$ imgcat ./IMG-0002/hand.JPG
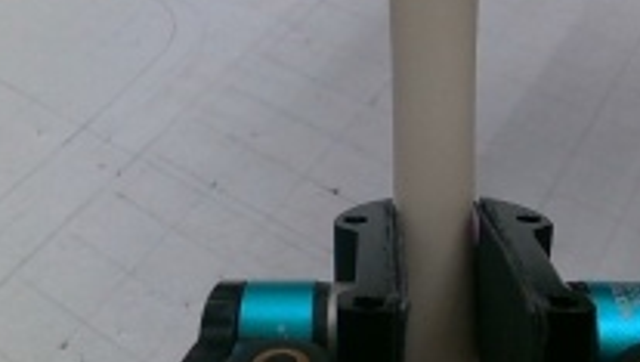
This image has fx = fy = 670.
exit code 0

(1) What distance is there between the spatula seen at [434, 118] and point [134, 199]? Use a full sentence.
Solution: From the spatula seen at [434, 118] to point [134, 199] it is 153 mm.
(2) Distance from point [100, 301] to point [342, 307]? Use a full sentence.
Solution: The segment joining point [342, 307] and point [100, 301] has a length of 145 mm.
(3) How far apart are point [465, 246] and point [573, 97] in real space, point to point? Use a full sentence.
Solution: Measured point to point, point [465, 246] and point [573, 97] are 169 mm apart.
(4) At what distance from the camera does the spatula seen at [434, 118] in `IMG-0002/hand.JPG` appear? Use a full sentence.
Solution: The distance from the camera to the spatula seen at [434, 118] in `IMG-0002/hand.JPG` comes out to 95 mm.
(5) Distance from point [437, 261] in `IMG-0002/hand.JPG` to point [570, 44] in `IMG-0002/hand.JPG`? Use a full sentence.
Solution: distance from point [570, 44] in `IMG-0002/hand.JPG` to point [437, 261] in `IMG-0002/hand.JPG` is roughly 196 mm
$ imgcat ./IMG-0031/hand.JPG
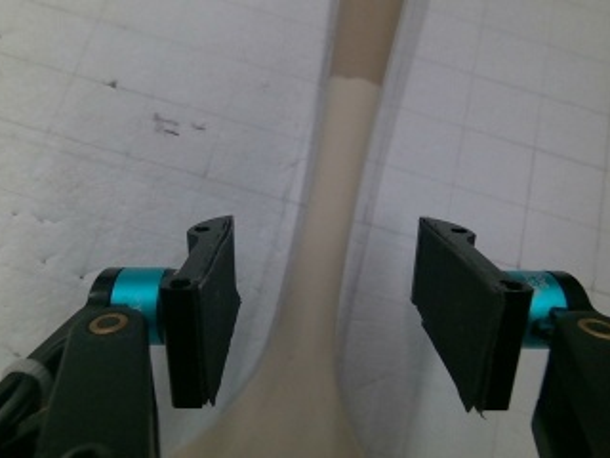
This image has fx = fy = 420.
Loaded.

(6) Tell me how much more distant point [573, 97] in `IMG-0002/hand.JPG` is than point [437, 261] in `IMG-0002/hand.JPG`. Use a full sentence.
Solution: From the viewpoint, point [573, 97] in `IMG-0002/hand.JPG` is farther than point [437, 261] in `IMG-0002/hand.JPG` by approximately 149 mm.
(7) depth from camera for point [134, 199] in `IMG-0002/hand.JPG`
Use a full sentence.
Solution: The distance from the camera to point [134, 199] in `IMG-0002/hand.JPG` is 226 mm.
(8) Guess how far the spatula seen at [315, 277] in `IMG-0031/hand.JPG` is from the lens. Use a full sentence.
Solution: Seen from the camera, the spatula seen at [315, 277] in `IMG-0031/hand.JPG` lies at a depth of 117 mm.
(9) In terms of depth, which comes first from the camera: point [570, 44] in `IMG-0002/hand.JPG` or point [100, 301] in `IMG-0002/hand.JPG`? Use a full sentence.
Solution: Looking at point [570, 44] in `IMG-0002/hand.JPG` and point [100, 301] in `IMG-0002/hand.JPG`, the camera sits closer to point [100, 301] in `IMG-0002/hand.JPG`.
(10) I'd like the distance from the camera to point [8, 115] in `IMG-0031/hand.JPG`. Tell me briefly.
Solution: The depth of point [8, 115] in `IMG-0031/hand.JPG` is 116 mm.
